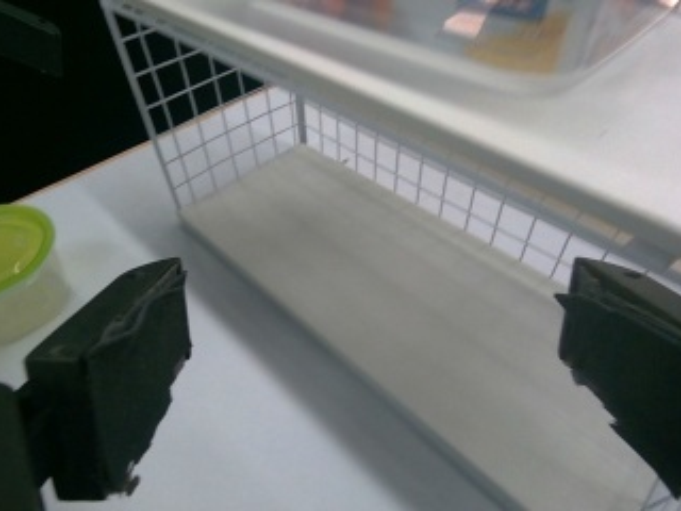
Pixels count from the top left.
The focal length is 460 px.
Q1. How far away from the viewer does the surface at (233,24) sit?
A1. Estimated at 22.0 cm.

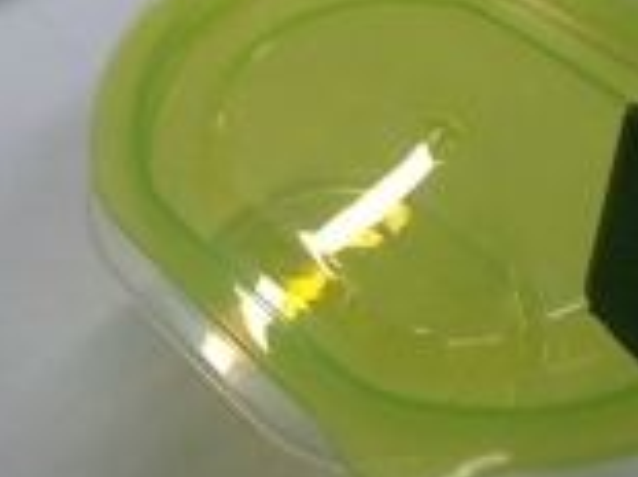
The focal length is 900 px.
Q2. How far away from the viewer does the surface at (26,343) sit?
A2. Estimated at 17.6 cm.

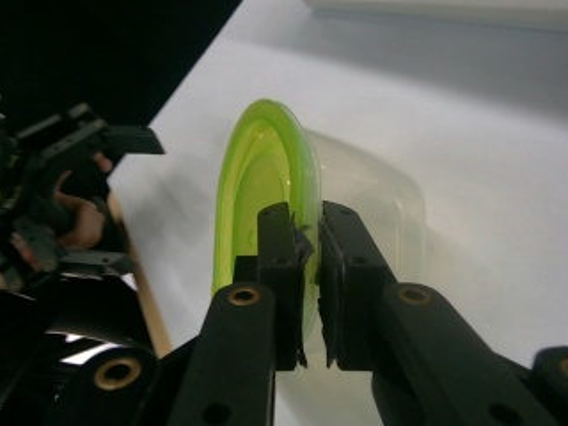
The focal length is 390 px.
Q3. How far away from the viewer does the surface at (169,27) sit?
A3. Estimated at 111.7 cm.

